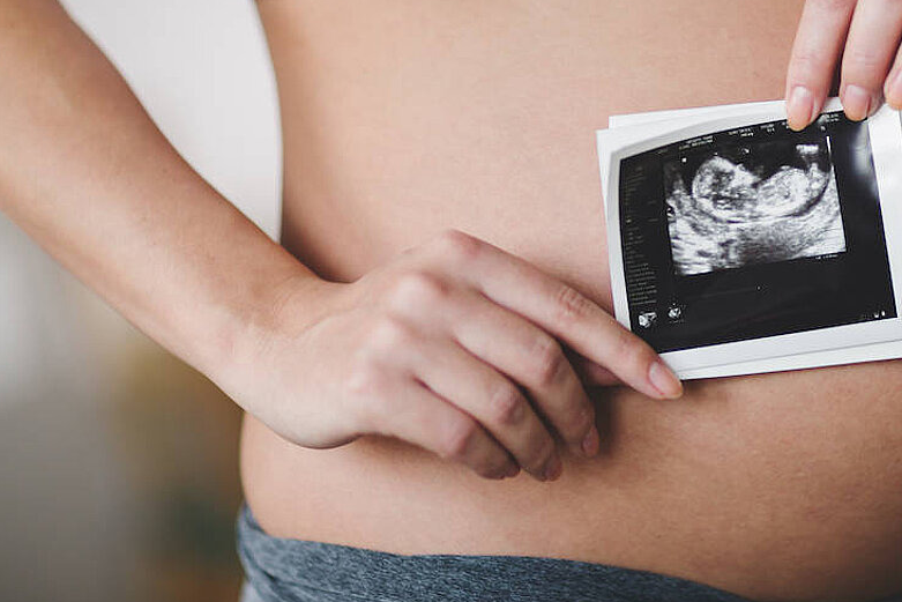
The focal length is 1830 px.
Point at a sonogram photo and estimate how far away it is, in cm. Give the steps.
Position in the image: (752, 232)
Edges: (618, 253), (879, 212)
Apparent span = √((879 − 618)² + (253 − 212)²) = 264 px
Physical span ≈ 9.0 cm
Depth = focal length × physical span ÷ apparent span = 1830 × 9.0 ÷ 264 = 62.4 cm
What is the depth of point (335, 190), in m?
0.654
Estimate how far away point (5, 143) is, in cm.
58.4
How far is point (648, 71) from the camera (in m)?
0.644
